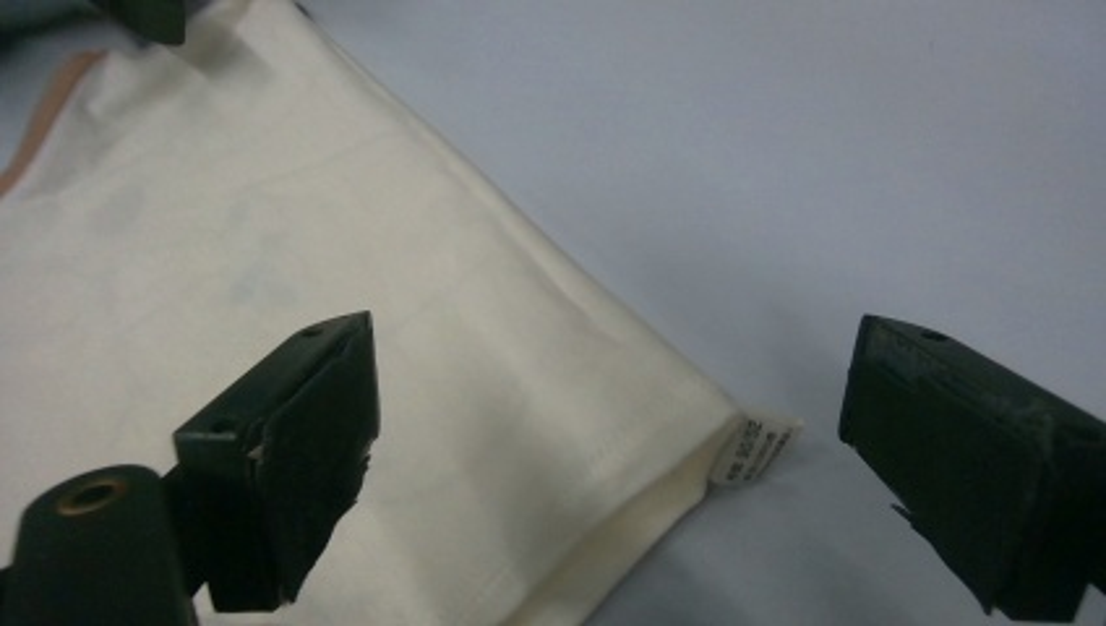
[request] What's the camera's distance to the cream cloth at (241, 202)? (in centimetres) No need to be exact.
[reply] 20cm.
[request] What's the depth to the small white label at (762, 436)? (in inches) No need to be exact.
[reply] 5in.
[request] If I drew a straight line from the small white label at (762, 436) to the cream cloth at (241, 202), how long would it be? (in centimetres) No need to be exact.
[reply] 18cm.
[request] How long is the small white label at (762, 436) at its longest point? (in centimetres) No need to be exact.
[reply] 2cm.
